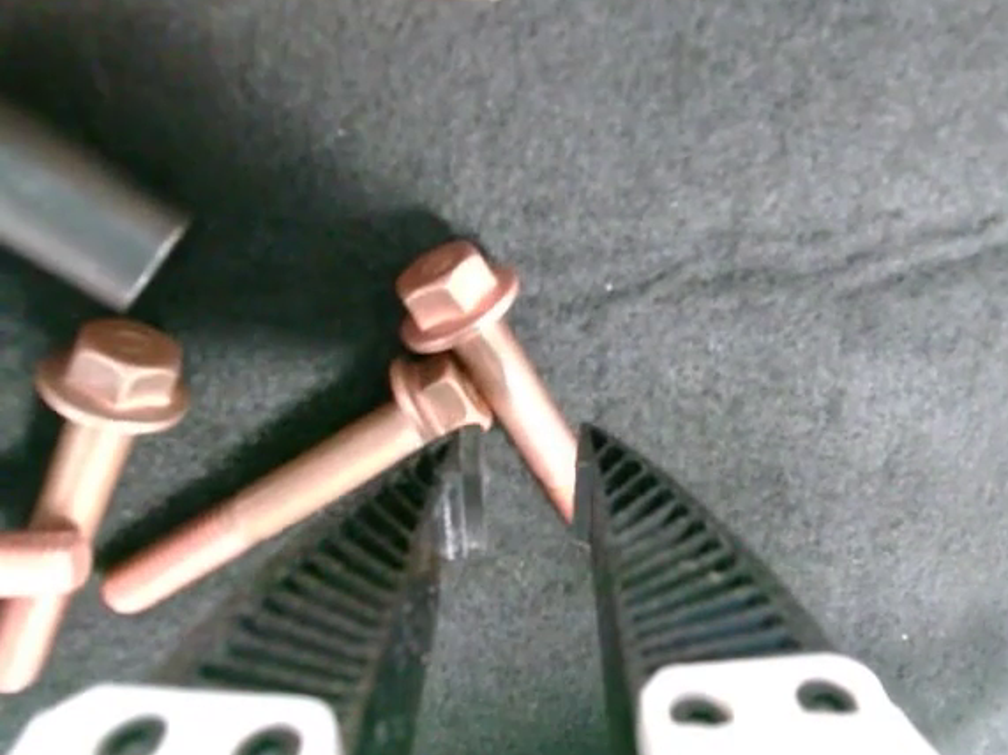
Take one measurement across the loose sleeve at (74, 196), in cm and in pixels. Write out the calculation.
True span ≈ 1.9 cm
Edges: (35, 262), (98, 156)
Span in the image = sqrt((98 - 35)^2 + (262 - 156)^2) = 123 px
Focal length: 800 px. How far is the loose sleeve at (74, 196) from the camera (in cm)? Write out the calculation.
Distance = focal length * true span / span in the image = 800 * 1.9 / 123 = 12.4 cm
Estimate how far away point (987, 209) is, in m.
0.163
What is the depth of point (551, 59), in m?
0.138
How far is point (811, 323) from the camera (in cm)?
16.8
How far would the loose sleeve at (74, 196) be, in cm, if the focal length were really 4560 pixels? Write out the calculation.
Distance = focal length * true span / span in the image = 4560 * 1.9 / 123 = 70.4 cm
